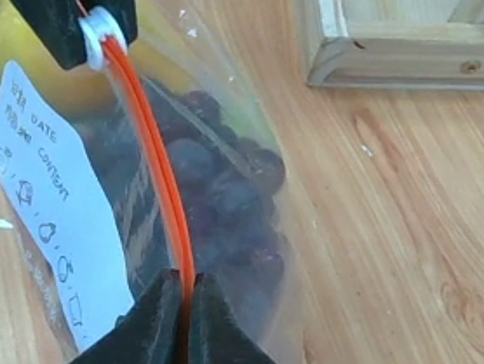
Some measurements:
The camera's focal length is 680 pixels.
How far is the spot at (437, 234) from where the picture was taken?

The camera is 42.9 cm from the spot at (437, 234).

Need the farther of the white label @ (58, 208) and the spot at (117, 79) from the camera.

Looks like the white label @ (58, 208).

